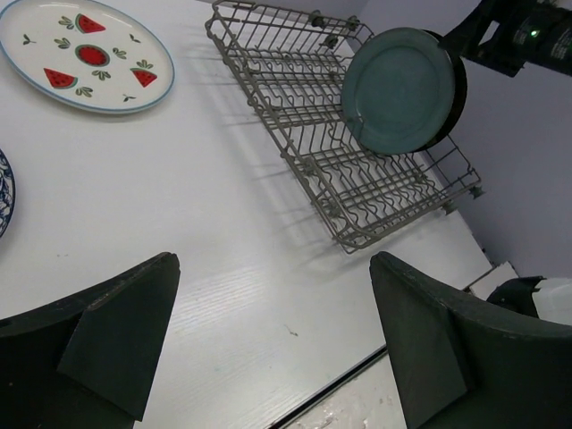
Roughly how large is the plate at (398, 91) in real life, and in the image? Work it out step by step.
Real span ~ 21.5 cm
Opposite edges: (398, 28), (398, 153)
Span in pixels = 153 - 28 = 125 px
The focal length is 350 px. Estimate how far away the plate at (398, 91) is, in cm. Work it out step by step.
Distance from the camera = focal length * real span / span in pixels = 350 * 21.5 / 125 = 60.2 cm
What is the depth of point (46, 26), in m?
0.45
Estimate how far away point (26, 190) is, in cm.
35.3
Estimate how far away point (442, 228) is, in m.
0.71
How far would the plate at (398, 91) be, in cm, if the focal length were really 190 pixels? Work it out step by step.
Distance from the camera = focal length * real span / span in pixels = 190 * 21.5 / 125 = 32.7 cm
